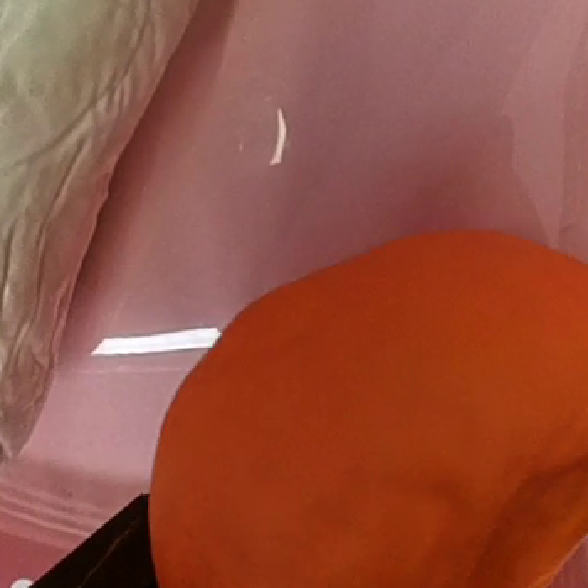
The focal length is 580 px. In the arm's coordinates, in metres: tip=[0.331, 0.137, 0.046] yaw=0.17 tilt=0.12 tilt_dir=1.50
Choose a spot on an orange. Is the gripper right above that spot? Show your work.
Orange: at (414, 425)
Going straight down, the gripper lands at: (382, 412)
Offset right in the image ≈ 0.003 m
Offset up in the image ≈ 0.035 m (measured parallel to the ground, though from here the point appears below the landing spot)
Image right, in the arm's axes = (cos(yaw), sin(yaw)) = (cos(0.17), sin(0.17)) = (0.986, 0.169)
Image up, in the arm's axes = (-sin(yaw), cos(yaw)) = (-0.169, 0.986)
Move = offset right × image right + offset up × image up = 0.003 × (0.986, 0.169) + 0.035 × (-0.169, 0.986) = (-0.003, 0.035) m
Target = tip + move = (0.331, 0.137) + (-0.003, 0.035) = (0.328, 0.172) m
Length of the move = √((-0.003)² + 0.035²) = 0.035 m
Lined up (within 0.02 m)? 0.035 ≥ 0.02, so no
